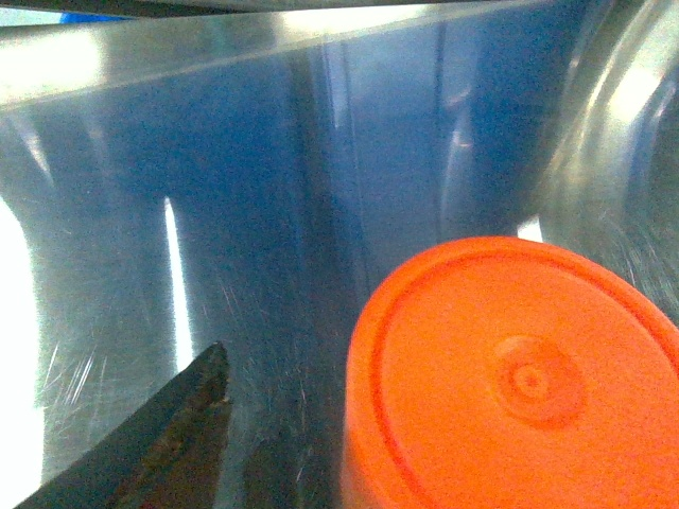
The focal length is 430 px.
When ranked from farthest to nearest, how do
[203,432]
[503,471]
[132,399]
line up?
[132,399] > [203,432] > [503,471]

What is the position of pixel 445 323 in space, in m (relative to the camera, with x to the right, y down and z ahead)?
(0.015, 0.009, 0.066)

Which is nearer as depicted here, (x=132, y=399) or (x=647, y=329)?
(x=647, y=329)

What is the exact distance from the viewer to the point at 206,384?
8.1 centimetres

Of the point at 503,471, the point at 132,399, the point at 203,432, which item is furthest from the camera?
the point at 132,399

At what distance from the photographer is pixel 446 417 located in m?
0.06

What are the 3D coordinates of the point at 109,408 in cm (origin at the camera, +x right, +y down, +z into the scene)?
(-6.8, 4.2, 12.3)

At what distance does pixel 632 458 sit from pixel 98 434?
12.5 cm

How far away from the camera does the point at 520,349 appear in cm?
6.4

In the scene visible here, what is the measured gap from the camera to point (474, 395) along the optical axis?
0.203 ft

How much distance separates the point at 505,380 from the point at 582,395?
1.1 cm

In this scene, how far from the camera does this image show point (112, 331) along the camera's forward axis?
0.15 meters

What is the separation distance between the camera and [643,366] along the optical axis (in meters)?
0.06

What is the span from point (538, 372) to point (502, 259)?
19 millimetres

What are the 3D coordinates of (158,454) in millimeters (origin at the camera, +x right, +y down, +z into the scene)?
(-29, 30, 66)

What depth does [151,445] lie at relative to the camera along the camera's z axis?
65mm

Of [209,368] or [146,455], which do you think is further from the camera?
[209,368]

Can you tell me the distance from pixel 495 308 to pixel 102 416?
0.375 ft

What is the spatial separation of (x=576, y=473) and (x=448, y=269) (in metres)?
0.03

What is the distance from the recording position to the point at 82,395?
0.13 m

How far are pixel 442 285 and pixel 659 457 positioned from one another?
0.04m

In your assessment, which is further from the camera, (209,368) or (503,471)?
(209,368)

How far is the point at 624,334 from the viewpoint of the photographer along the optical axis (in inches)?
2.54
